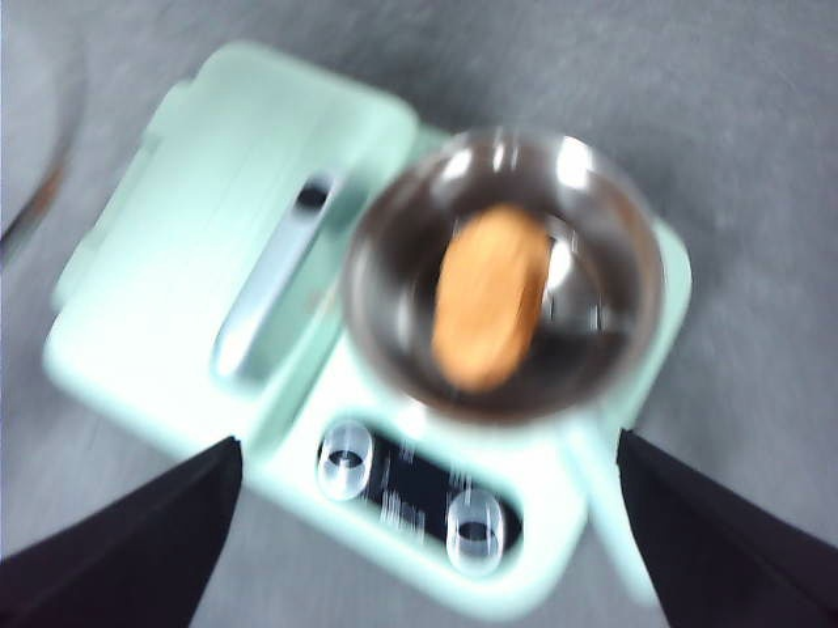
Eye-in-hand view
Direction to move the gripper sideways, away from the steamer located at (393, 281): right.
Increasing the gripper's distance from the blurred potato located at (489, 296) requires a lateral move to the left.
